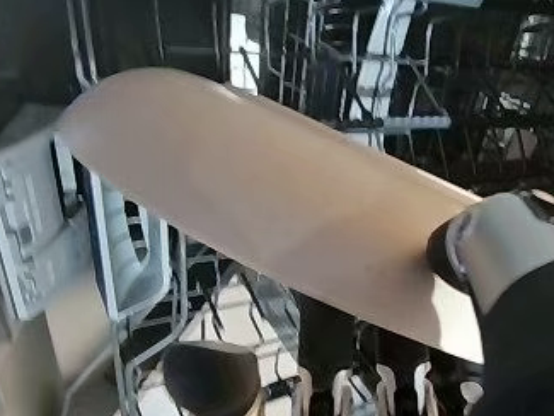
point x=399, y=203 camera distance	136 mm
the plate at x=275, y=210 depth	139 mm
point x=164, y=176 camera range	147 mm
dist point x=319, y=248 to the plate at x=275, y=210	15 mm
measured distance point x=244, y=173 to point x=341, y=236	31 mm
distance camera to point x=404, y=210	135 mm
